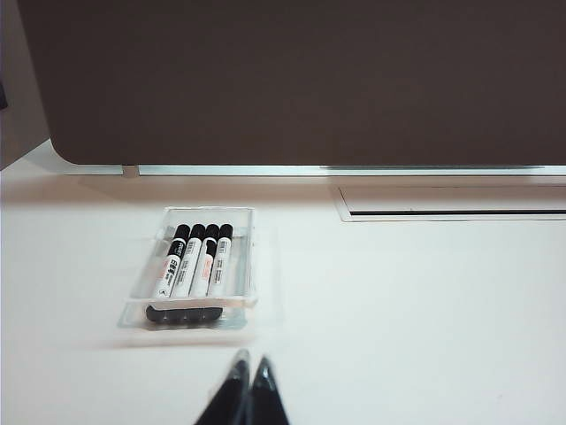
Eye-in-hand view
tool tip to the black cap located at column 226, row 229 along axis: 0.316 metres.
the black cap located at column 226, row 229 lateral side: Left.
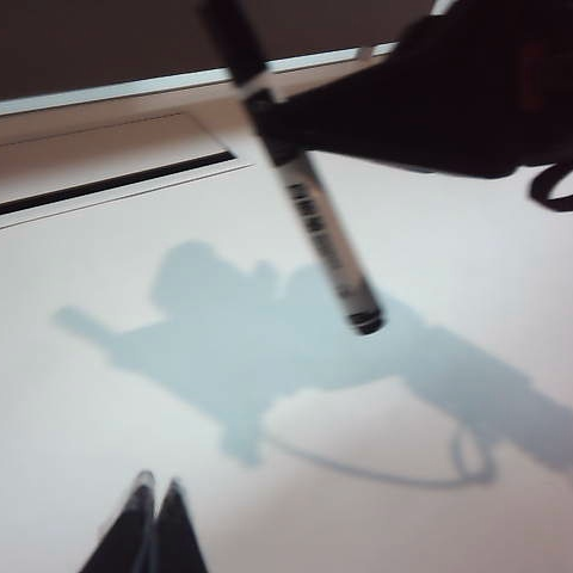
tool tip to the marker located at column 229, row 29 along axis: 0.146 metres.
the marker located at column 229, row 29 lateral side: Right.
